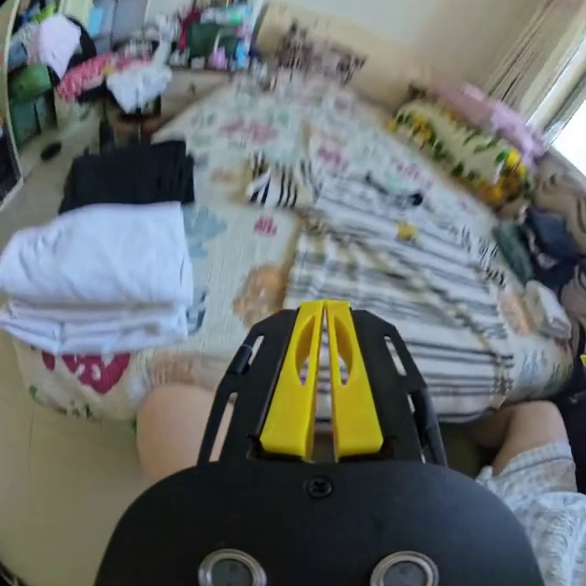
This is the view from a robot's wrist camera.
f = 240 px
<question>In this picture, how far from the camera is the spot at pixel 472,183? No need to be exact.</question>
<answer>139 cm</answer>
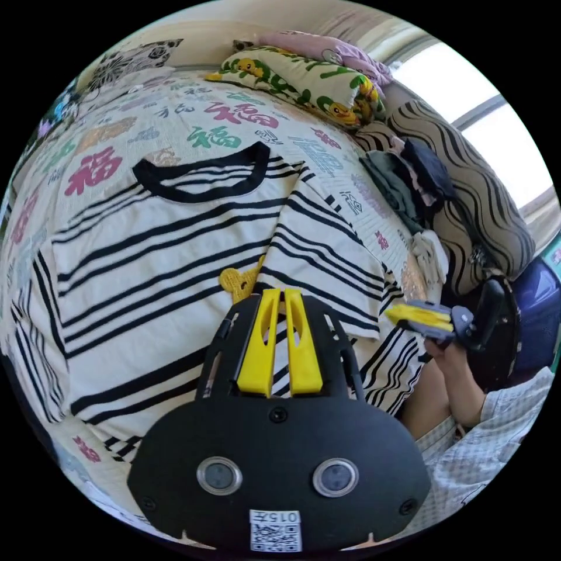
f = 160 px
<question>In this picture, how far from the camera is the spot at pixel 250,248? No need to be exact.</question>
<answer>26 cm</answer>
